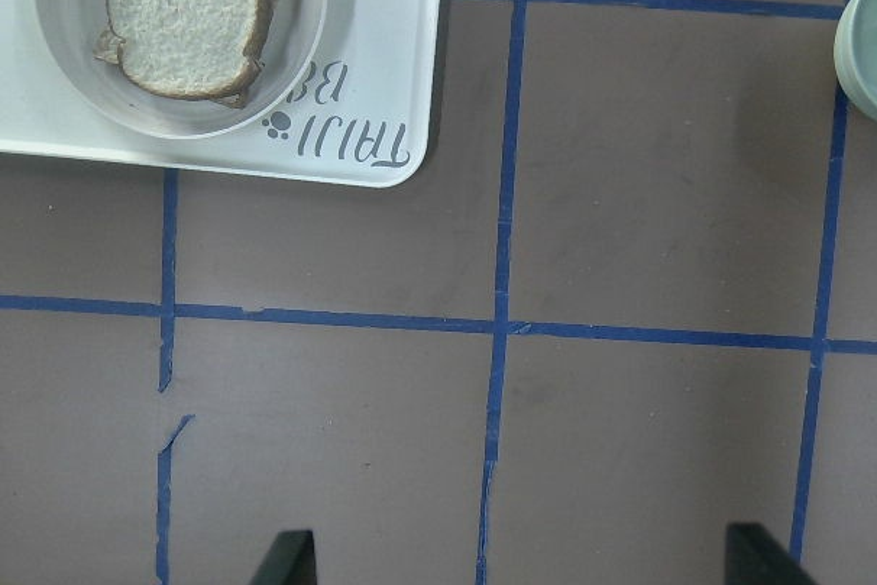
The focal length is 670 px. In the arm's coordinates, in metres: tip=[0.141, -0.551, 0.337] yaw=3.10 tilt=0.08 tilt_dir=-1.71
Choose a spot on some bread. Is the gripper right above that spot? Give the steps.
Bread: pixel (184, 34)
Spot straight below the gripper: (480, 362)
Offset right in the picture ≈ -0.190 m
Offset up in the picture ≈ 0.229 m
Picture right, in the arm's axes = (cos(yaw), sin(yaw)) = (cos(3.10), sin(3.10)) = (-0.999, 0.042)
Picture up, in the arm's axes = (-sin(yaw), cos(yaw)) = (-0.042, -0.999)
Move = offset right × picture right + offset up × picture up = -0.190 × (-0.999, 0.042) + 0.229 × (-0.042, -0.999) = (0.180, -0.237) m
New position = tip + move = (0.141, -0.551) + (0.180, -0.237) = (0.321, -0.788) m
Distance to move = √(0.180² + (-0.237)²) = 0.298 m
Lined up (within 0.02 m)? 0.298 ≥ 0.02, so no
